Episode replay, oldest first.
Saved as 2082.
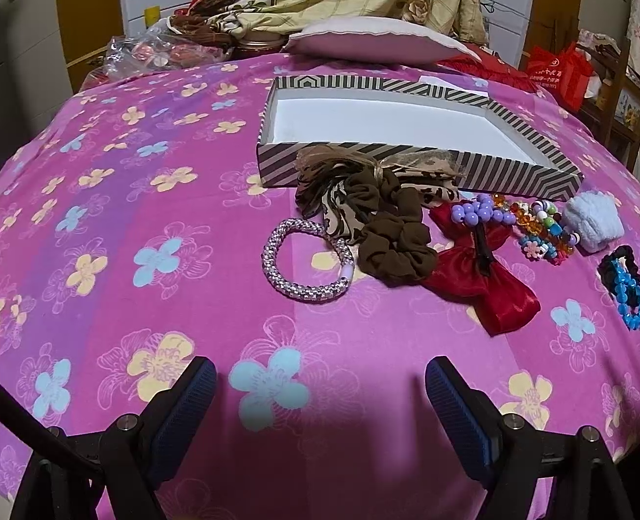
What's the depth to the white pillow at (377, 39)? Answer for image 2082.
489mm from the camera.

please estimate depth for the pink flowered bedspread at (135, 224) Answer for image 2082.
The camera is 203mm from the pink flowered bedspread at (135, 224).

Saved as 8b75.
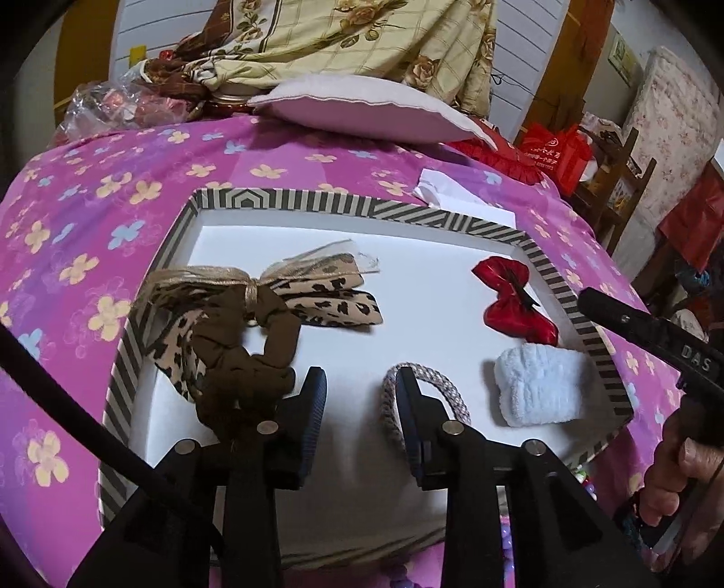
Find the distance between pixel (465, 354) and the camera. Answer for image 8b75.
Its depth is about 181mm.

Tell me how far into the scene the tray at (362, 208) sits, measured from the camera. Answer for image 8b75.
It's 223mm away.

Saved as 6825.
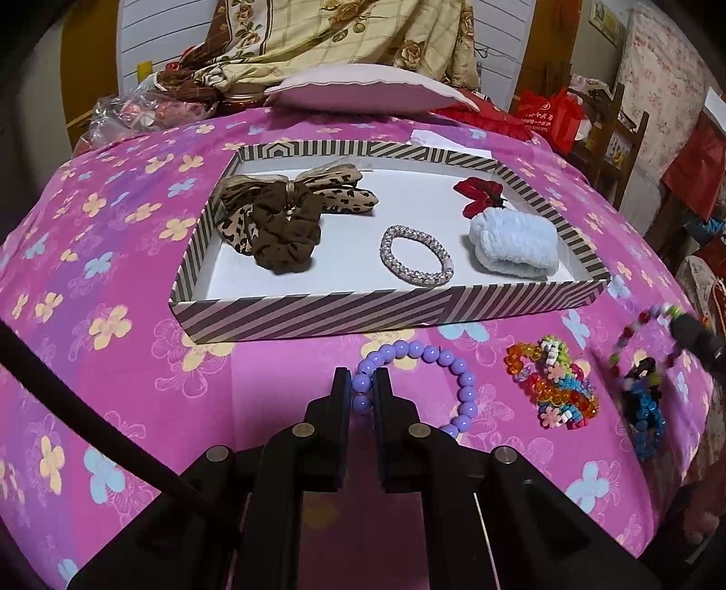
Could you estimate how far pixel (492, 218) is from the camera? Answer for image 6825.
Estimated at 194mm.

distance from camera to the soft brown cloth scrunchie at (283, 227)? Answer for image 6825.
Around 186mm.

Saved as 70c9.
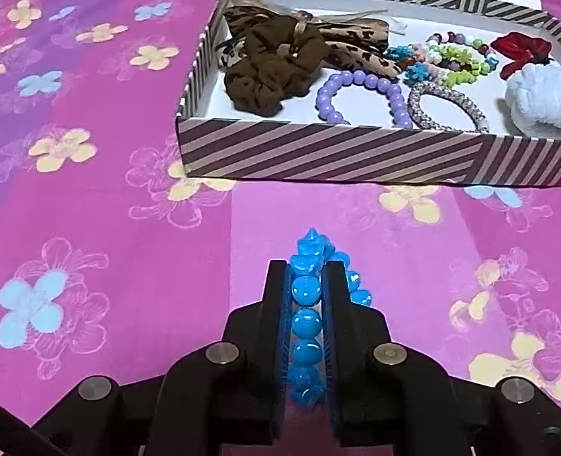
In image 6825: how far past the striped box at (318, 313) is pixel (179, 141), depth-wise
Close to 229mm.

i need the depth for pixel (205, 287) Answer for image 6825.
It's roughly 162mm from the lens.

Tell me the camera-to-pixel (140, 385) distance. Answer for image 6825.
Depth: 121mm.

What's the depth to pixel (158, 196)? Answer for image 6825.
245mm, roughly.

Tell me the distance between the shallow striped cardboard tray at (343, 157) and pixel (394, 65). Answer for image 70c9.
That's roughly 108mm.

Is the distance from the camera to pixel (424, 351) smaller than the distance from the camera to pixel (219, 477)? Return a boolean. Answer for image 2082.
false

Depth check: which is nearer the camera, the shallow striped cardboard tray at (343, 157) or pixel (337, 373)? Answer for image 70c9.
Pixel (337, 373) is nearer.

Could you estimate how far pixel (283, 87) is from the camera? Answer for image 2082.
Estimated at 367mm.

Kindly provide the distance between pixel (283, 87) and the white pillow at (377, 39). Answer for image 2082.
~297mm

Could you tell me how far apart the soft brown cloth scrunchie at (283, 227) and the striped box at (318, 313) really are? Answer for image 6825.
Around 84mm.

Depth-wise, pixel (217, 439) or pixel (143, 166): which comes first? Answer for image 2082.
Going with pixel (217, 439).

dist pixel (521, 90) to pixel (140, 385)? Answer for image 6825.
Straight line: 1646mm.

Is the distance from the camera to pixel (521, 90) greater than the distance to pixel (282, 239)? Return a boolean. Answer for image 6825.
true

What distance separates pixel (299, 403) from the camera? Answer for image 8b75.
Somewhere near 92mm.

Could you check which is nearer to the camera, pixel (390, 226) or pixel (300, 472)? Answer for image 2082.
I'd say pixel (300, 472).

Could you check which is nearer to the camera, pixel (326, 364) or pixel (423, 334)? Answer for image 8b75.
Pixel (326, 364) is nearer.

